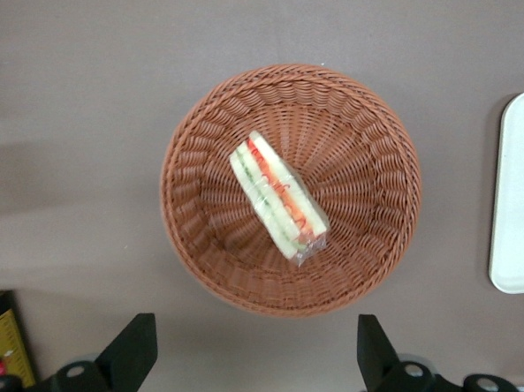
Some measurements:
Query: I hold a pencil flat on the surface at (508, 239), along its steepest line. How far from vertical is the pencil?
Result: 90 degrees
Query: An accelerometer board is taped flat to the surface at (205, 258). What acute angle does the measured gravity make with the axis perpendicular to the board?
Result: 61 degrees
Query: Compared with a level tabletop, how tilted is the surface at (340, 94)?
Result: 67 degrees
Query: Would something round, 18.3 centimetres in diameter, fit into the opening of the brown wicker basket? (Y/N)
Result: Y
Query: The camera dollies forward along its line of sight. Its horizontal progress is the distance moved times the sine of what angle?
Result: 14 degrees
